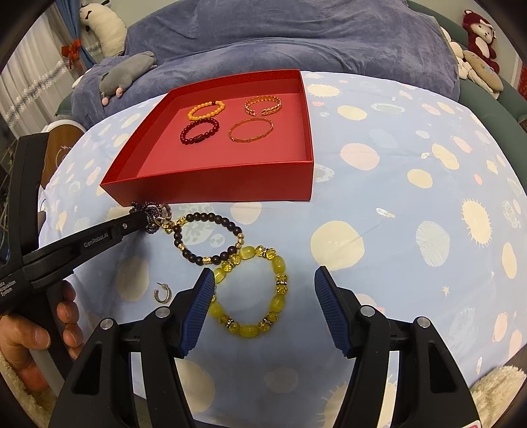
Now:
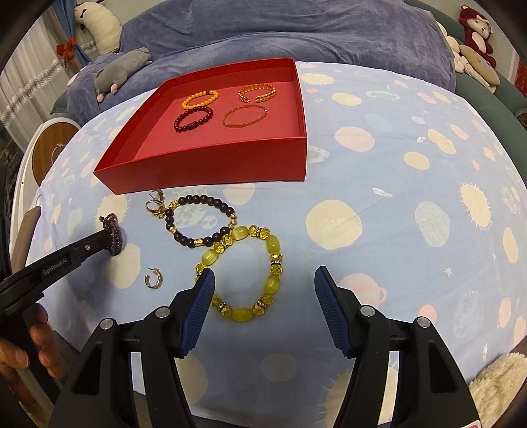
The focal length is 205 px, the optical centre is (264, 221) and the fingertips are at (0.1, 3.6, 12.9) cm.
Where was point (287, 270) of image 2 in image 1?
[292, 290]
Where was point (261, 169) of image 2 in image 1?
[267, 188]
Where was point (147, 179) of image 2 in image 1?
[154, 193]
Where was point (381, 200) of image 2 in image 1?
[384, 221]
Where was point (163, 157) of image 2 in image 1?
[170, 175]
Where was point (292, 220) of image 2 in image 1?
[297, 241]
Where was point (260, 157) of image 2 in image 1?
[268, 179]
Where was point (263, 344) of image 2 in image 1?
[268, 359]
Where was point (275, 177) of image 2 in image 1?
[281, 196]
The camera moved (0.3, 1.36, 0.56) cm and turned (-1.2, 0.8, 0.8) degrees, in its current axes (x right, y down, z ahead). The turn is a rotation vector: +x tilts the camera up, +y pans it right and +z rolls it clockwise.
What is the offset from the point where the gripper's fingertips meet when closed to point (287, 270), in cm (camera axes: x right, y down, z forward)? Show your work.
Match in image 1: (292, 290)
Lens distortion: too large to triangulate
Depth ≈ 14.5 cm
Right of the camera = (x - centre x) × depth / focal length = (287 - 264) × 14.5 / 205 = 1.6 cm
Down from the camera = (y - centre y) × depth / focal length = (270 - 221) × 14.5 / 205 = 3.5 cm
Offset = (right, down, depth) - fingertips = (1.6, 3.5, 14.5) - (0.1, 3.6, 12.9) = (1.5, -0.1, 1.6) cm
Between the fingers? no
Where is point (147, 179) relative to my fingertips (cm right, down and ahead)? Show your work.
Match in image 1: (154, 193)
Lens distortion: too large to triangulate
Depth ≈ 18.7 cm
Right of the camera ≈ -12.3 cm
Down from the camera ≈ -4.5 cm
Offset = (right, down, depth) - fingertips = (-12.3, -4.5, 18.7) - (0.1, 3.6, 12.9) = (-12.4, -8.1, 5.8) cm
Between the fingers? no
